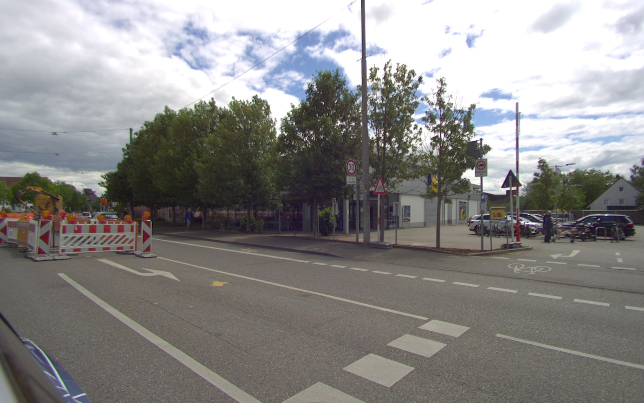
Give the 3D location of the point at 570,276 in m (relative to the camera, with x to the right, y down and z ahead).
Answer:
(6.09, 1.79, 8.04)

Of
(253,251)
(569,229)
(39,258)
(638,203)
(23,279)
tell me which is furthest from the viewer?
(638,203)

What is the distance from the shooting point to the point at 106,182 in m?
33.7

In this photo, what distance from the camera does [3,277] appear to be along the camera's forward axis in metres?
7.86

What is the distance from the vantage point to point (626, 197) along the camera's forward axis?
68225mm

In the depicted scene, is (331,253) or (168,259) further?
(331,253)

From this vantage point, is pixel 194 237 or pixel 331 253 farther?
pixel 194 237

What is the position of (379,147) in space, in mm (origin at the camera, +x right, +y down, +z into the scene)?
(2962, -2432, 15949)

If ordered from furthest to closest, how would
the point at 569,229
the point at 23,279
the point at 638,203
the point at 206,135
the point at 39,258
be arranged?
the point at 638,203 → the point at 206,135 → the point at 569,229 → the point at 39,258 → the point at 23,279

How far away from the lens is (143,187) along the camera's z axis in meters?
29.2

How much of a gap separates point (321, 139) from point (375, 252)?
593 centimetres

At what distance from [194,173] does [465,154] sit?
1858cm

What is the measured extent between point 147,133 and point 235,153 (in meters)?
20.1

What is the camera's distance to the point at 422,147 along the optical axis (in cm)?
1561

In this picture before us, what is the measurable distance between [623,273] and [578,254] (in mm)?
5593

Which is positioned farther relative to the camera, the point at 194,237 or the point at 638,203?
the point at 638,203

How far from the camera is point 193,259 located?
11306 mm

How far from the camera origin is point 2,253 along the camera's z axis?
12647 millimetres

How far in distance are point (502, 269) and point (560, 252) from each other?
7520 mm

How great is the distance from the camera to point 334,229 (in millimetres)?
17240

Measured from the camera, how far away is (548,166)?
928 inches

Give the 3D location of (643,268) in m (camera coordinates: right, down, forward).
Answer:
(8.80, 1.79, 9.02)

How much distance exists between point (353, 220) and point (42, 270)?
24.3m
